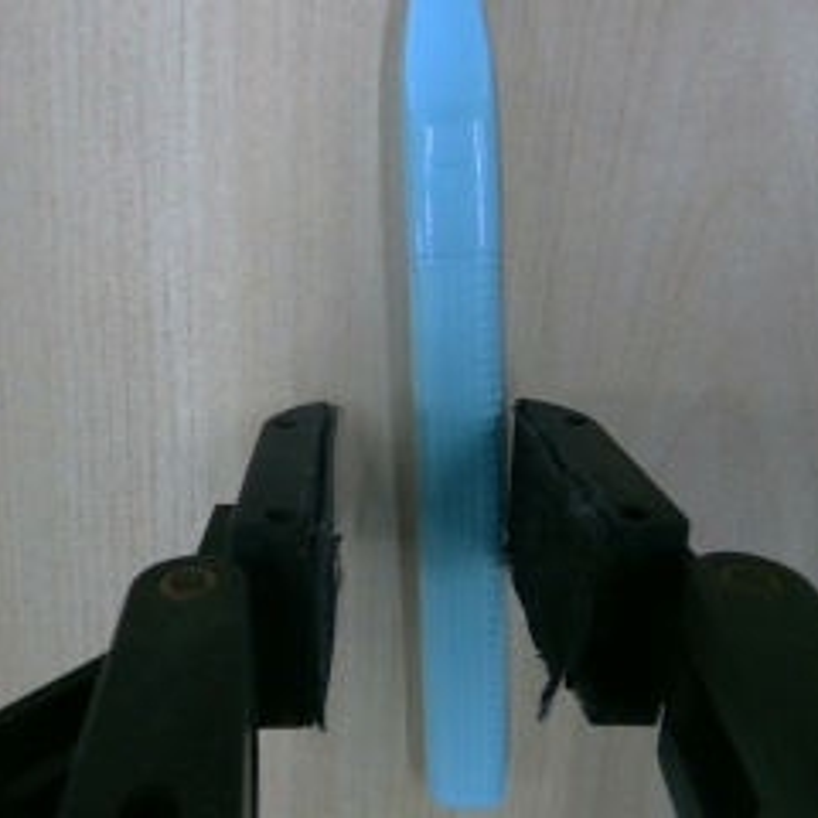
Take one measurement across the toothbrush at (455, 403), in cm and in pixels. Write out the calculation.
Actual size ≈ 1.2 cm
Opposite edges: (416, 405), (501, 402)
Size in the image = sqrt((501 - 416)^2 + (405 - 402)^2) = 85 px
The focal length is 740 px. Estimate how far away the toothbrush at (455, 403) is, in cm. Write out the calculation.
Distance = focal length * actual size / size in the image = 740 * 1.2 / 85 = 10.4 cm
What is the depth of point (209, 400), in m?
0.11
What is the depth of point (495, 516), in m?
0.10
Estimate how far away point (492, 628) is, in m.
0.11
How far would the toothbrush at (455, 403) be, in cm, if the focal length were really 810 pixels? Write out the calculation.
Distance = focal length * actual size / size in the image = 810 * 1.2 / 85 = 11.4 cm
